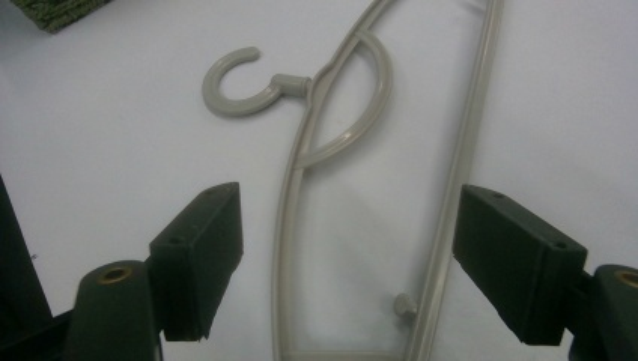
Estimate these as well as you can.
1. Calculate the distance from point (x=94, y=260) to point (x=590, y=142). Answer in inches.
11.5 inches
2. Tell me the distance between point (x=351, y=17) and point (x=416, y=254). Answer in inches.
7.4 inches
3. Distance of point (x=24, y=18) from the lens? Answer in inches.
12.0 inches
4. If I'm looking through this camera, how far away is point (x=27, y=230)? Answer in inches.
7.9 inches
